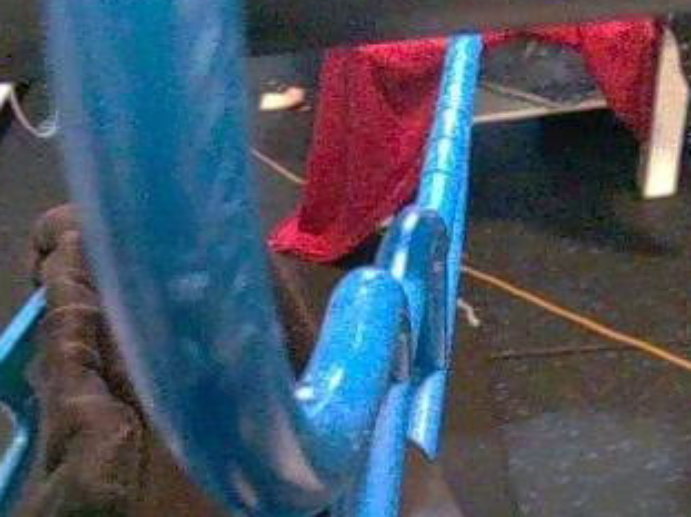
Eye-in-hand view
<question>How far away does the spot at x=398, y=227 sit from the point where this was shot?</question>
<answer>3.6 in.</answer>
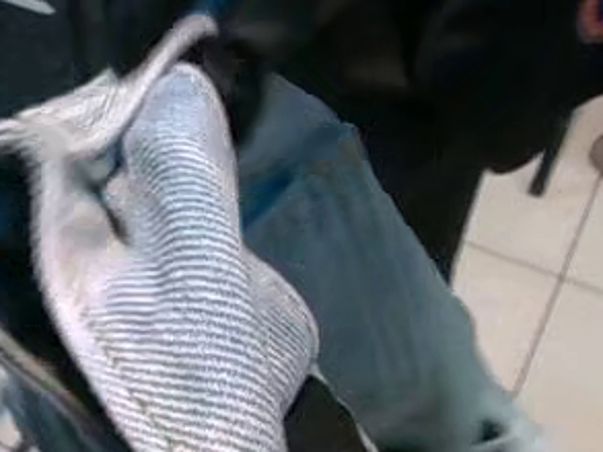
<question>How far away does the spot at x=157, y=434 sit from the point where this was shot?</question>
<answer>2.6 in.</answer>
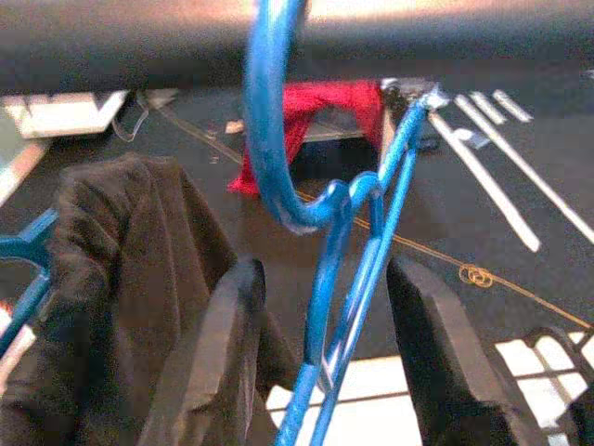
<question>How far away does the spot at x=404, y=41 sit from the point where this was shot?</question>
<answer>2.5 in.</answer>
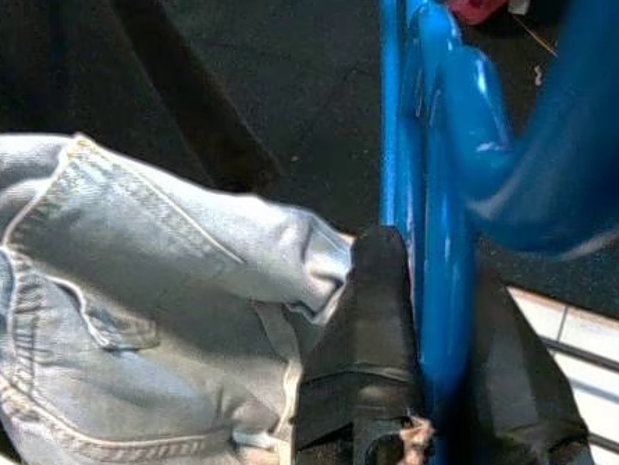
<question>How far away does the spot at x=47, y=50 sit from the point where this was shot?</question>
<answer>16.2 in.</answer>
